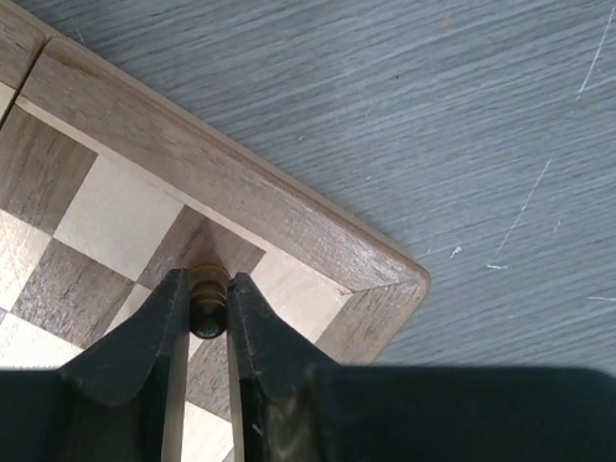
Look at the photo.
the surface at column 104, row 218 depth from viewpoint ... 157 mm
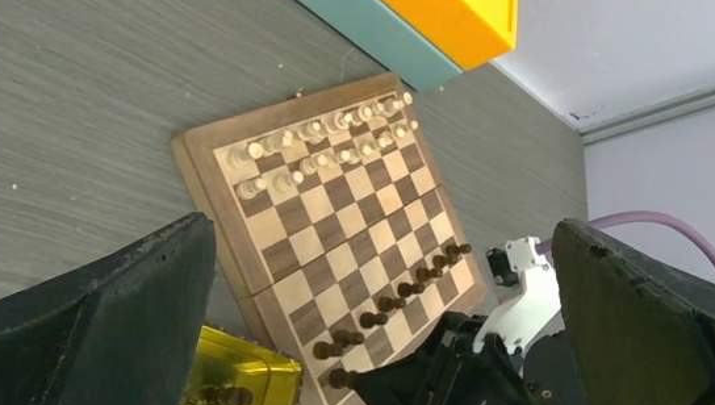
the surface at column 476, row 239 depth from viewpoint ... 727 mm
